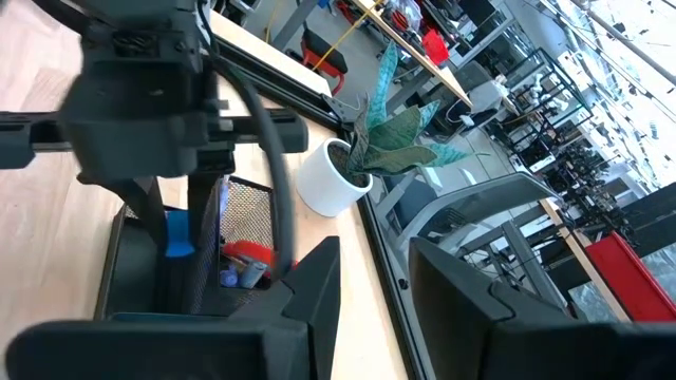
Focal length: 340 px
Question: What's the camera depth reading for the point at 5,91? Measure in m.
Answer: approximately 0.29 m

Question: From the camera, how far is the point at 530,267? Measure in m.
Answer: approximately 2.18 m

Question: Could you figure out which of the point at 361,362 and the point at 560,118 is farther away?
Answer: the point at 560,118

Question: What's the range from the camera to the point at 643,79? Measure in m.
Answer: approximately 4.10 m

